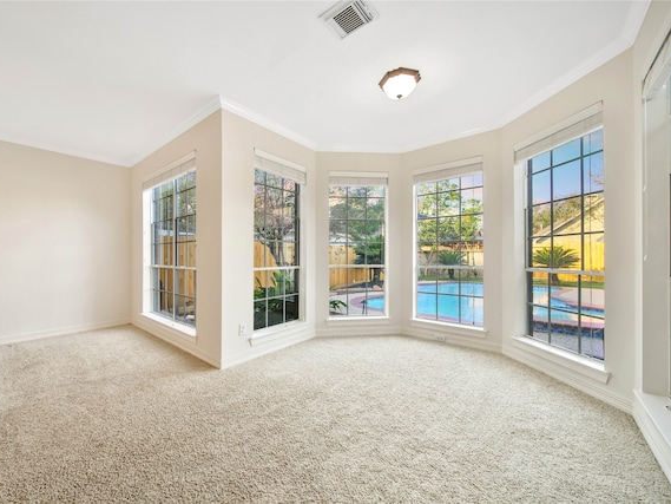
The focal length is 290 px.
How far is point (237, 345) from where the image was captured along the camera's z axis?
2975 millimetres

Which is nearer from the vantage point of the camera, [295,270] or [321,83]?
[321,83]

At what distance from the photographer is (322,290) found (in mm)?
3970

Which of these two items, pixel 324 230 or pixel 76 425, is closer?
pixel 76 425

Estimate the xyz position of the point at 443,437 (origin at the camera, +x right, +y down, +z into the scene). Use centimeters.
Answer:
(66, 115, 183)

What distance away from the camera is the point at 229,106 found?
288 centimetres

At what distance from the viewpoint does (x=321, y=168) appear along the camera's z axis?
4010mm

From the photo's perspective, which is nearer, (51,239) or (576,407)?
(576,407)

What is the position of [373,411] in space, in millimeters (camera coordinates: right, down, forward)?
(263, 1147, 2107)

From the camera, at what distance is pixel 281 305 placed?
3.61 meters

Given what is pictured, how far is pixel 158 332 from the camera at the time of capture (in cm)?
382

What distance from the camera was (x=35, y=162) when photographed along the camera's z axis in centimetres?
366

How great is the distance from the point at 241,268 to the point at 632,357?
3276mm

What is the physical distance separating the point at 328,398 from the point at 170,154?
3.46 metres

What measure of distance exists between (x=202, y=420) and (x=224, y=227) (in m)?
1.70

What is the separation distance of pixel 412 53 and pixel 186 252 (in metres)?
3.28

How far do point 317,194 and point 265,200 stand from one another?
2.65 ft

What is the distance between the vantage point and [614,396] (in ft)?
7.37

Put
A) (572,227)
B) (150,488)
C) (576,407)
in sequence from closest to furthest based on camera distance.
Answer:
(150,488) < (576,407) < (572,227)

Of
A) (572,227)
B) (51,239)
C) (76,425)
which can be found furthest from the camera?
(51,239)

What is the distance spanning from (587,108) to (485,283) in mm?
1882

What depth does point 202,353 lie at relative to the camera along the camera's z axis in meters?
3.05

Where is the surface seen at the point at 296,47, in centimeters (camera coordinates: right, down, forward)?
(-30, -151, 214)
